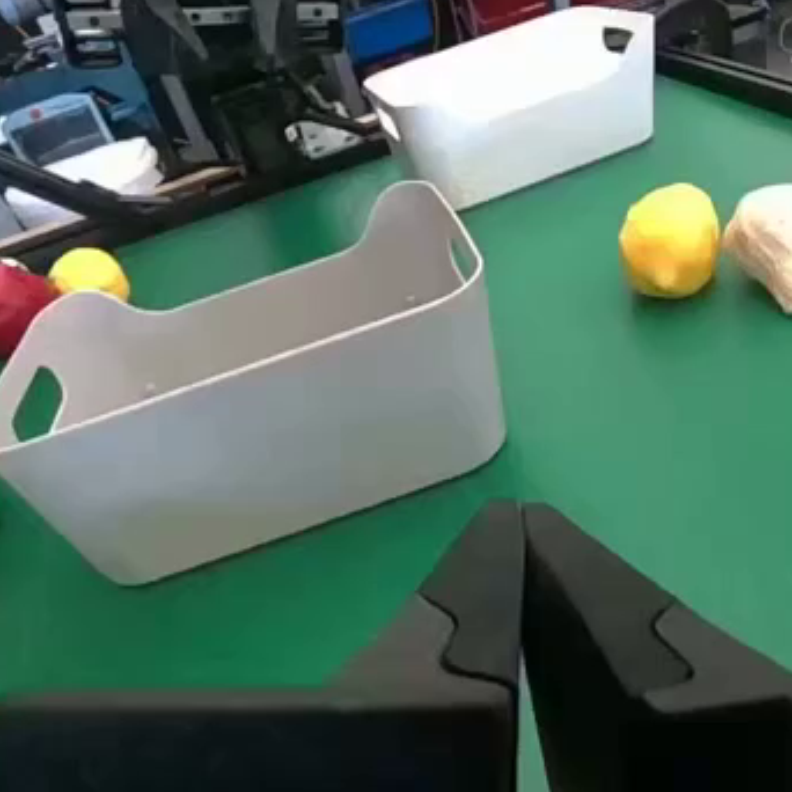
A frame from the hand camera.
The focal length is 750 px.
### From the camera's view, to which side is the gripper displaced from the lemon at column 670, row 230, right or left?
left

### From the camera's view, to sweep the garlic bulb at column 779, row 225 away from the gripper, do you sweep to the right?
yes

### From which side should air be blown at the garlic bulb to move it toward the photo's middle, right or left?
right

